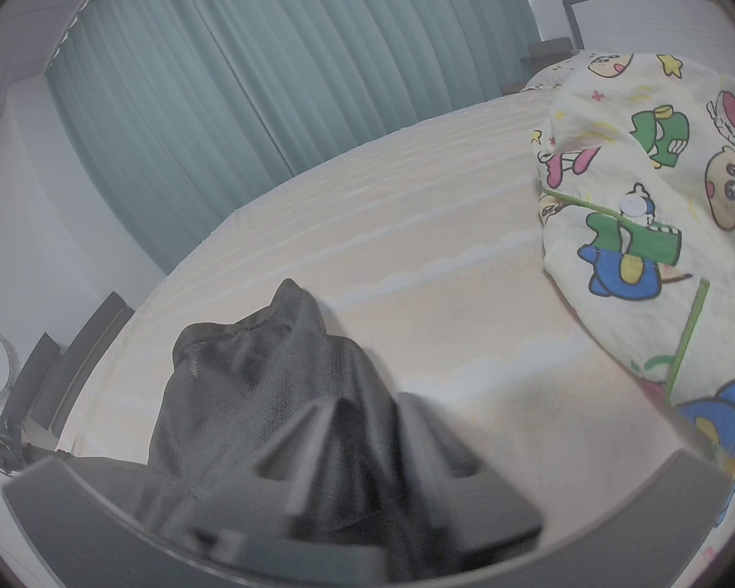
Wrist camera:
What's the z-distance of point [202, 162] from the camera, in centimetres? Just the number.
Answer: 114.3
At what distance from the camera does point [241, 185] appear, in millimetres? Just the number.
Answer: 1272
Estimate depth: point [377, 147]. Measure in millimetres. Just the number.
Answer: 641
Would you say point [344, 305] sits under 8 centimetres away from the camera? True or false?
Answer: False.
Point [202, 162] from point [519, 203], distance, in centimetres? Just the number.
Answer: 175.6
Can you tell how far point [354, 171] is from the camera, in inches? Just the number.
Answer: 18.2
